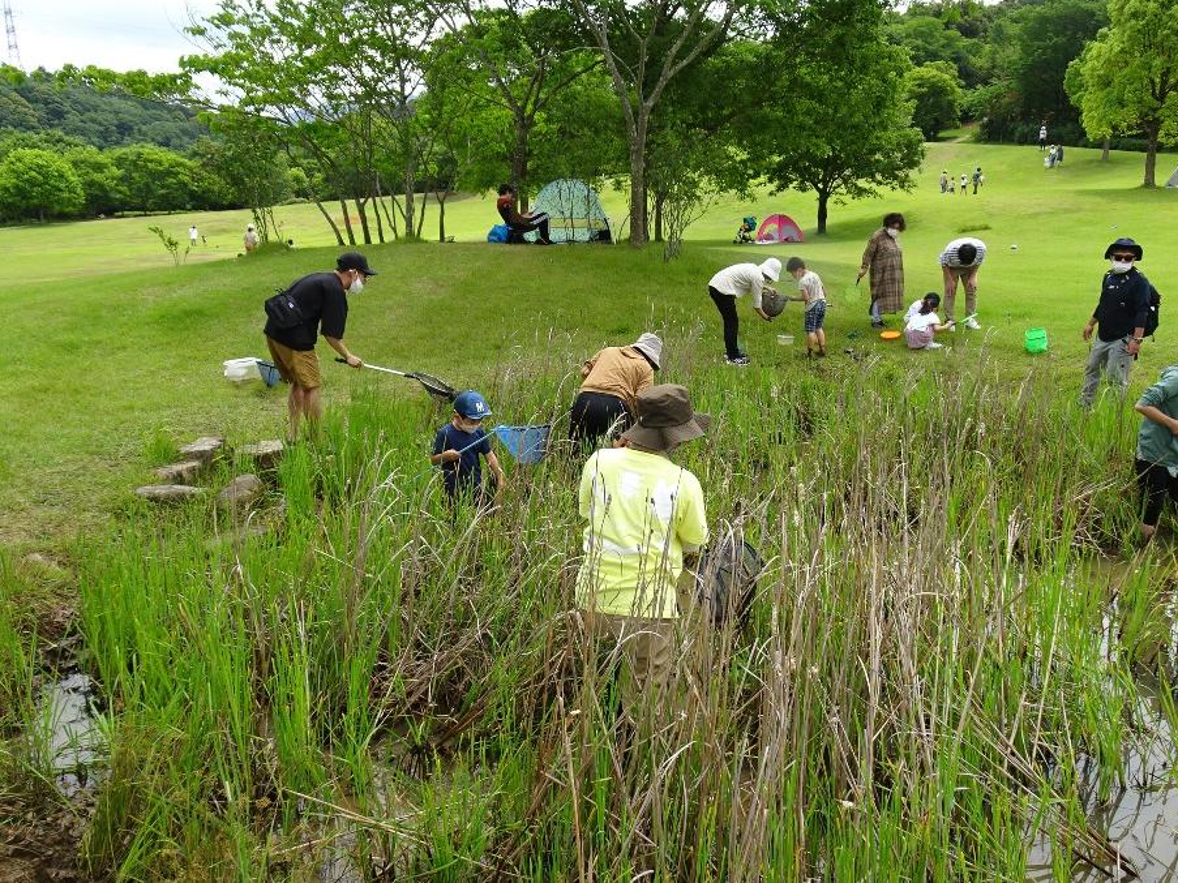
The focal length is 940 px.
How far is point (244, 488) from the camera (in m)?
5.72
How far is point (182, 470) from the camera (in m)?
6.12
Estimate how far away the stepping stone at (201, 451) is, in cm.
655.1
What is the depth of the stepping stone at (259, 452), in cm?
638.3
